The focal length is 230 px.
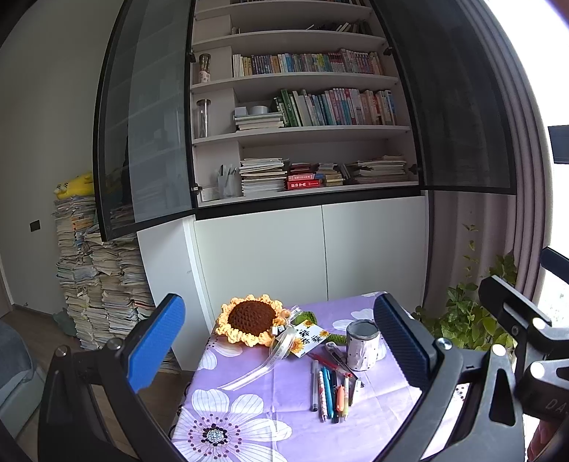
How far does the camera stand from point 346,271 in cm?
94.8

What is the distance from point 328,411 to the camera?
0.993ft

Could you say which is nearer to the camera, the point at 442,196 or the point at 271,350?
the point at 271,350

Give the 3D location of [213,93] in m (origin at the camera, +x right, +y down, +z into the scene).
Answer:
(-0.323, -0.628, 0.853)

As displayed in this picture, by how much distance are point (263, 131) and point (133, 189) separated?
22.64 inches

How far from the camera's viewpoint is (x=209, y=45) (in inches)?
30.59

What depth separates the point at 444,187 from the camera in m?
0.766

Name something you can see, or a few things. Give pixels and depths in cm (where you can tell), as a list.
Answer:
- pen cup [362, 344]: 38.5 cm
- leafy plant [468, 314]
- bookcase [299, 112]: 96.5 cm
- red pen [327, 362]: 43.4 cm
- crocheted sunflower [249, 317]: 55.7 cm
- small card [307, 338]: 51.2 cm

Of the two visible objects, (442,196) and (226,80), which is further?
(442,196)

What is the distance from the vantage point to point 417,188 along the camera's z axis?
92.8 centimetres

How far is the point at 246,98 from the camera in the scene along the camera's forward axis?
1012 millimetres

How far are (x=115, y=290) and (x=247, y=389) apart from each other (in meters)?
0.988

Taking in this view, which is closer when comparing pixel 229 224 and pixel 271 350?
pixel 271 350

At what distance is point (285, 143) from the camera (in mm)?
1112

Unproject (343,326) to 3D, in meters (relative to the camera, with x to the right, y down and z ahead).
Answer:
(0.167, 0.269, 0.580)

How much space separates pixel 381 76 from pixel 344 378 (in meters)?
1.211

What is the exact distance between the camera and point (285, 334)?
491mm

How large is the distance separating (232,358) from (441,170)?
1034mm
